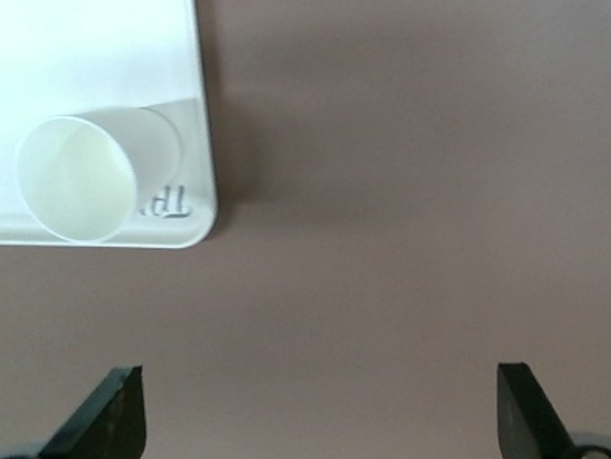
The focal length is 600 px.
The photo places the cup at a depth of 37 centimetres.
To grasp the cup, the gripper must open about 9 centimetres.
